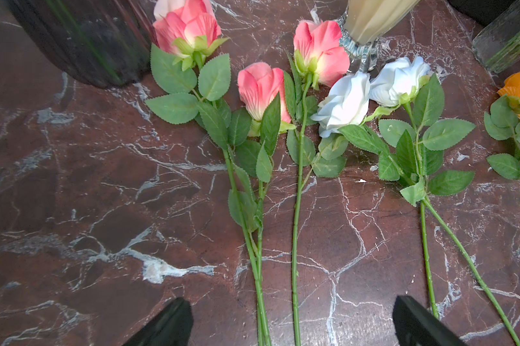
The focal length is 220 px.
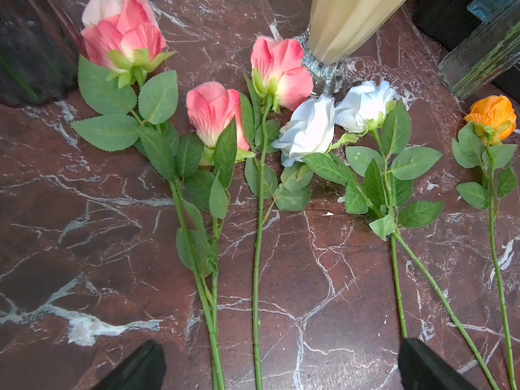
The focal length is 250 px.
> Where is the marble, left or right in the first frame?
left
